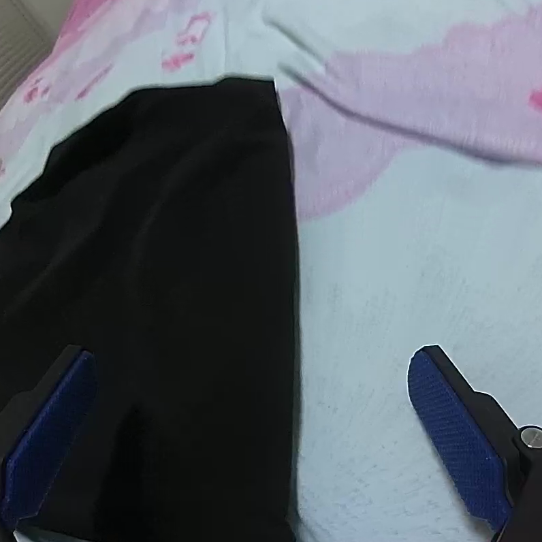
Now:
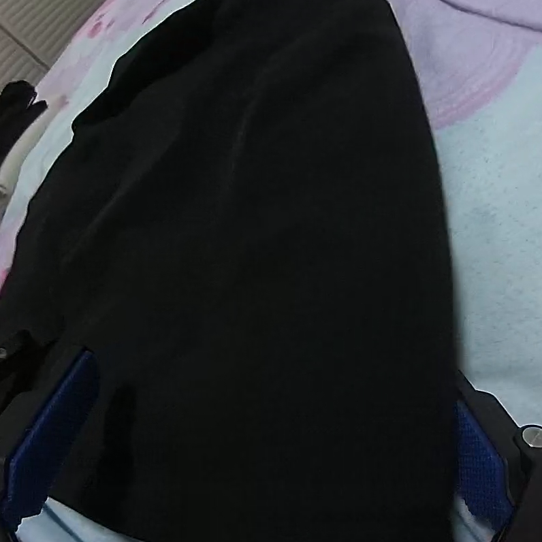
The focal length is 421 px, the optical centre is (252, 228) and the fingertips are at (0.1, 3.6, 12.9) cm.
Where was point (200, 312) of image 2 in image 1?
[120, 372]
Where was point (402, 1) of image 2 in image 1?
[297, 103]
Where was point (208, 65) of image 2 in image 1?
[128, 162]
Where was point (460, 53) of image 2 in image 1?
[337, 156]
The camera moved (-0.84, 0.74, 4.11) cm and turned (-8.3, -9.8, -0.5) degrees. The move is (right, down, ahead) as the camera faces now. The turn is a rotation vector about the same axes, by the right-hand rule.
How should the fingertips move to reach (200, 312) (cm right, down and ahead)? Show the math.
In image 1: (120, 372)
Lens distortion: too large to triangulate
Estimated depth ≈ 13.4 cm
Right of the camera = (x - centre x) · depth / focal length = (200 - 252) · 13.4 / 421 = -1.7 cm
Down from the camera = (y - centre y) · depth / focal length = (312 - 228) · 13.4 / 421 = 2.7 cm
Offset = (right, down, depth) - fingertips = (-1.7, 2.7, 13.4) - (0.1, 3.6, 12.9) = (-1.8, -0.9, 0.5) cm
Between the fingers? maybe
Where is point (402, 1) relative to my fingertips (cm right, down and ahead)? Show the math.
In image 1: (297, 103)
Lens distortion: too large to triangulate
Estimated depth ≈ 18.9 cm
Right of the camera ≈ 7.9 cm
Down from the camera ≈ -12.0 cm
Offset = (right, down, depth) - fingertips = (7.9, -12.0, 18.9) - (0.1, 3.6, 12.9) = (7.8, -15.6, 6.0) cm
Between the fingers? no
